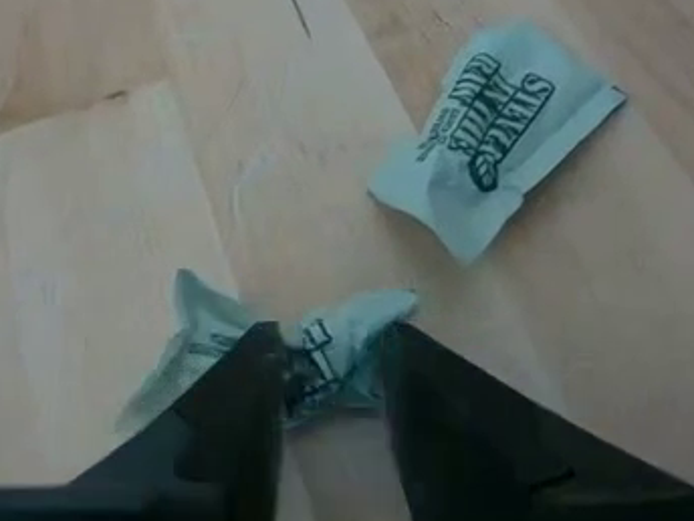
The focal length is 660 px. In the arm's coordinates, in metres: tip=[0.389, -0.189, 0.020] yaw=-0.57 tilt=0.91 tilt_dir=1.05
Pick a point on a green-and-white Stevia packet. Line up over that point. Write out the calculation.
Green-and-white Stevia packet: at (527, 99)
Where the gripper would land: (336, 352)
Error right in the picture ~ 0.041 m
Error up in the picture ~ 0.050 m
Picture right, in the arm's axes = (cos(yaw), sin(yaw)) = (cos(-0.57), sin(-0.57)) = (0.842, -0.540)
Picture up, in the arm's axes = (-sin(yaw), cos(yaw)) = (0.540, 0.842)
Move = error right * picture right + error up * picture up = 0.041 * (0.842, -0.540) + 0.050 * (0.540, 0.842) = (0.062, 0.020) m
New position = tip + move = (0.389, -0.189) + (0.062, 0.020) = (0.451, -0.169) m
Length of the move = sqrt(0.062**2 + 0.020**2) = 0.065 m
Lined up before the move (within 0.02 m)? 0.065 >= 0.02, so no
